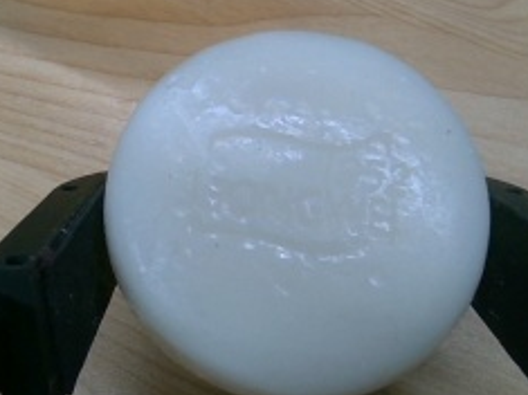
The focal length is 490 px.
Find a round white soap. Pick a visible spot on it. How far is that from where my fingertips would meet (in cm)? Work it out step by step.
Where the fingertips would meet: pixel (282, 214), depth ~ 11.2 cm
Round white soap: pixel (299, 205), depth ~ 7.3 cm
Ahead = object depth - fingertip depth = 7.3 - 11.2 = -3.9 cm
Right of the fingertips ~ -0.1 cm
Down from the fingertips ~ -0.4 cm
Straight-line distance = sqrt(ahead**2 + right**2 + down**2) = sqrt((-3.9)**2 + (-0.1)**2 + (-0.4)**2) = 3.9 cm
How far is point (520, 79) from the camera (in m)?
0.142
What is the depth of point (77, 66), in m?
0.146
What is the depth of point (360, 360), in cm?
6.9
